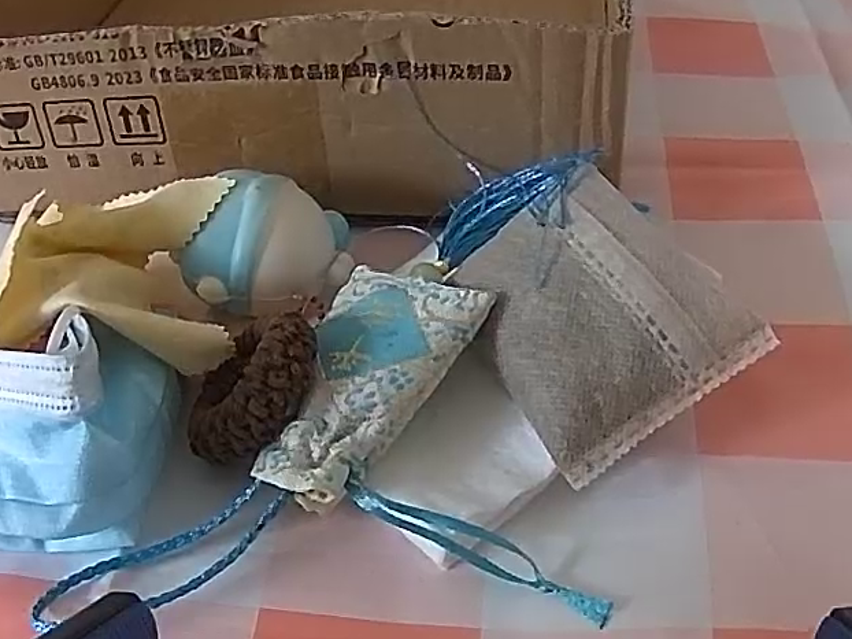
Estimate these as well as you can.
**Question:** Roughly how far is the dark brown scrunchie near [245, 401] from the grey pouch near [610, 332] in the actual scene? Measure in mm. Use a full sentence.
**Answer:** The segment joining the dark brown scrunchie near [245, 401] and the grey pouch near [610, 332] has a length of 96 millimeters.

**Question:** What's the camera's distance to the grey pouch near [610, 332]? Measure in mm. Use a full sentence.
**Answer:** The z-distance from the camera to the grey pouch near [610, 332] is 268 millimeters.

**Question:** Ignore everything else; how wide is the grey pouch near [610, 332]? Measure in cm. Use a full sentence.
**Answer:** A gripper closing on the grey pouch near [610, 332] needs an opening of about 6.2 centimeters.

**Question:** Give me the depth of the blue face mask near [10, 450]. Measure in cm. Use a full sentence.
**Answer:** In this image, the depth of the blue face mask near [10, 450] is roughly 24.8 centimeters.

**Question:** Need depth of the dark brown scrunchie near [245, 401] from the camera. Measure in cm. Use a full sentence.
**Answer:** The distance between the lens and the dark brown scrunchie near [245, 401] is 25.3 centimeters.

